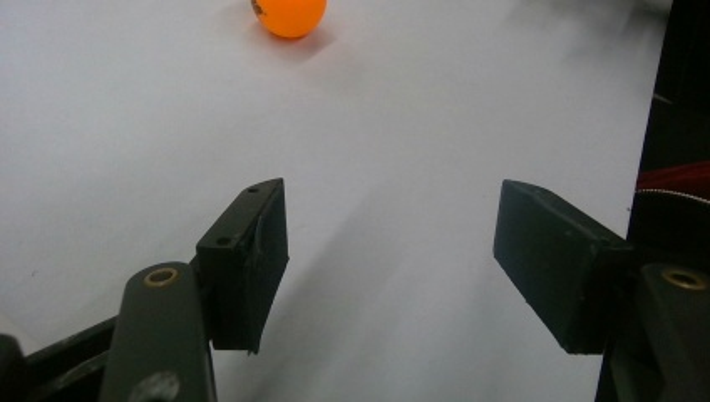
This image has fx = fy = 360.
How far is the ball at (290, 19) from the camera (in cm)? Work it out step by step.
True size ≈ 3.2 cm
Opposite edges: (258, 19), (320, 19)
Apparent size = 320 - 258 = 62 px
Depth = focal length · true size / apparent size = 360 · 3.2 / 62 = 18.6 cm
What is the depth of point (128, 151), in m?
0.151
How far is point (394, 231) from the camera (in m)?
0.155
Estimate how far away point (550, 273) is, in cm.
8.1
